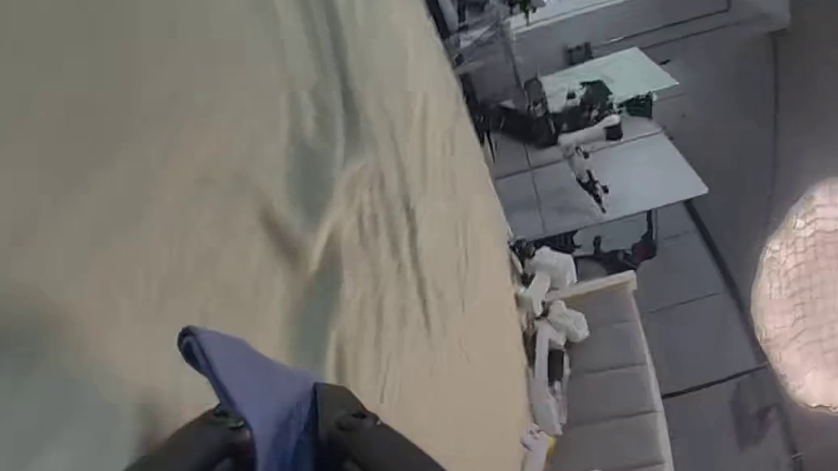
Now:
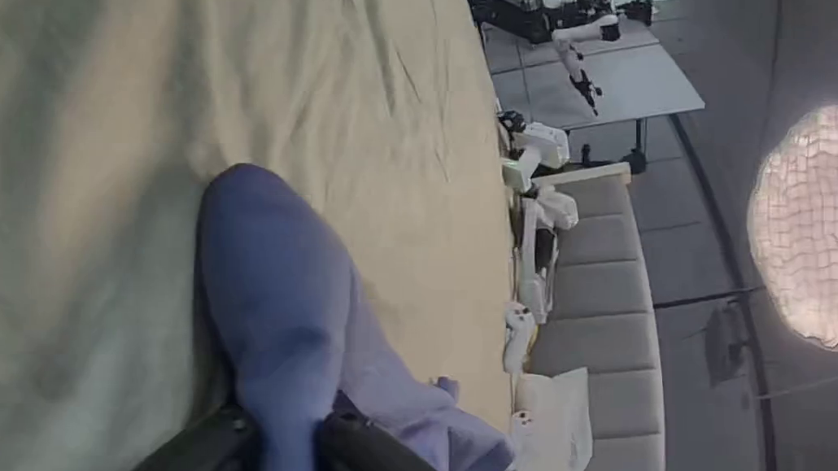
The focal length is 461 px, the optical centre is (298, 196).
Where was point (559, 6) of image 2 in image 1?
[563, 109]
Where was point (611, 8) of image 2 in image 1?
[613, 108]
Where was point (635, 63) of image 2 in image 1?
[639, 155]
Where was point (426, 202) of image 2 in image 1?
[455, 392]
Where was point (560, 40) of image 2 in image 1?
[565, 144]
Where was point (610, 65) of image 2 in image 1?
[616, 160]
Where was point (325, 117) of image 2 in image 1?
[397, 384]
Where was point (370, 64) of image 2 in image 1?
[419, 316]
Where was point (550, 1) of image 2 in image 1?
[555, 105]
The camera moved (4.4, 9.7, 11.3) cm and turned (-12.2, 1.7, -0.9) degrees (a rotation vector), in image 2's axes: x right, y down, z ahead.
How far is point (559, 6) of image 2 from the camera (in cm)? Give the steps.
Match in image 1: (563, 109)
Lens distortion: too large to triangulate
Depth by eye ≈ 246.4 cm
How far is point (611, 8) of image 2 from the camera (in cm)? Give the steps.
Match in image 1: (613, 108)
Lens distortion: too large to triangulate
Depth by eye ≈ 222.2 cm
